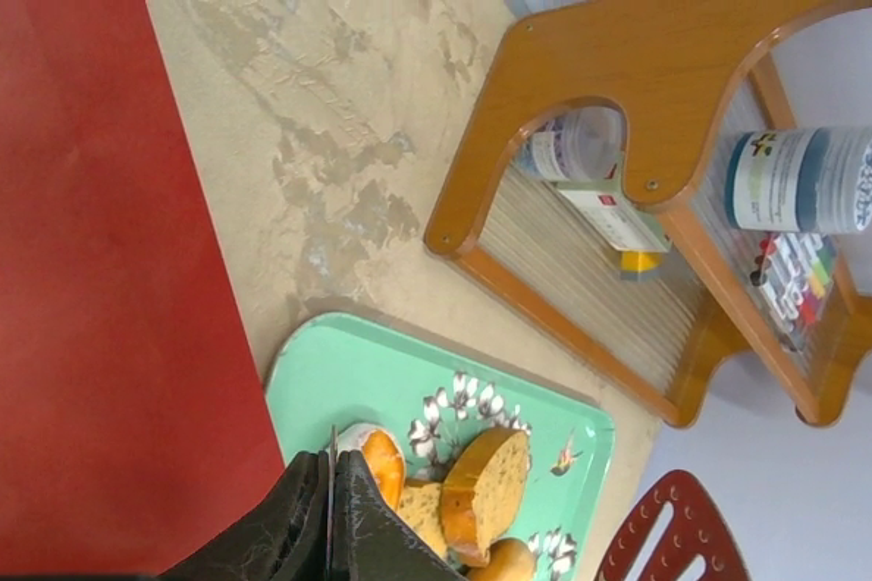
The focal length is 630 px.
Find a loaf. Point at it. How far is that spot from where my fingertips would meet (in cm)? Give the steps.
Where the fingertips would meet: at (334, 461), depth ~ 14.8 cm
Loaf: at (483, 484), depth ~ 48.2 cm
Forward = object depth - fingertip depth = 48.2 - 14.8 = 33.4 cm
Right of the fingertips ~ 9.7 cm
Down from the fingertips ~ 7.2 cm
Straight-line distance = sqrt(forward**2 + right**2 + down**2) = sqrt(33.4**2 + 9.7**2 + 7.2**2) = 35.5 cm
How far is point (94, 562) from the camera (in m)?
0.27
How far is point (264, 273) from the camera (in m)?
0.38
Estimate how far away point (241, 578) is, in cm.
7.5
